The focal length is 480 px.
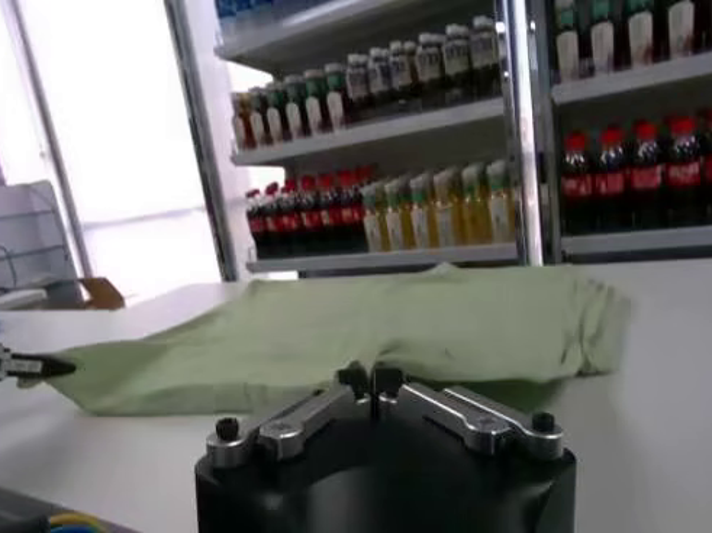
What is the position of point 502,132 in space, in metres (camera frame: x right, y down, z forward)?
(0.453, -0.414, 1.488)

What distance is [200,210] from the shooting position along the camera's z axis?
8.357ft

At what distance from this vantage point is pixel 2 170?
125.81 inches

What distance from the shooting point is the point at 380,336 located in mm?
504

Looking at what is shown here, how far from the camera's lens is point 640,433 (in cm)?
29.8

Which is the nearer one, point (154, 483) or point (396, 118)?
point (154, 483)

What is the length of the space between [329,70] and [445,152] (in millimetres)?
448

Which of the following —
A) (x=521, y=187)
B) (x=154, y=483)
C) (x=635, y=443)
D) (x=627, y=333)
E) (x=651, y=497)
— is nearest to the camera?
(x=651, y=497)

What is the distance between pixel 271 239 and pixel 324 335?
3.450ft

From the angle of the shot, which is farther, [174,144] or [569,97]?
[174,144]

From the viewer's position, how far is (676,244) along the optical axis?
105.3 centimetres

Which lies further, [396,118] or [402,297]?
[396,118]

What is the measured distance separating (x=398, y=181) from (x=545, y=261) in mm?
471

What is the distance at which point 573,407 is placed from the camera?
339mm

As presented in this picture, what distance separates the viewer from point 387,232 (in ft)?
4.516

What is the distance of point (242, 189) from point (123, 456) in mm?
2068

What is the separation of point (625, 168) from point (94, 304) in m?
2.878

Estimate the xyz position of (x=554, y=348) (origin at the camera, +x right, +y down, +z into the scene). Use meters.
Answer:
(0.170, 0.070, 0.410)

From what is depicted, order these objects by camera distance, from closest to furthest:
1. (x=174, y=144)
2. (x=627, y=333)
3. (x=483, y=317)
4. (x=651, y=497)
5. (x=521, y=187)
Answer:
(x=651, y=497) < (x=627, y=333) < (x=483, y=317) < (x=521, y=187) < (x=174, y=144)

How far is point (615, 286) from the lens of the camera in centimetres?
55.5

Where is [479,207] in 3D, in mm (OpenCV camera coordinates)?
(319, -151, 1244)

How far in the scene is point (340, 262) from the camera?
4.705ft

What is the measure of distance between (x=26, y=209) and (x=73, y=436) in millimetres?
3241
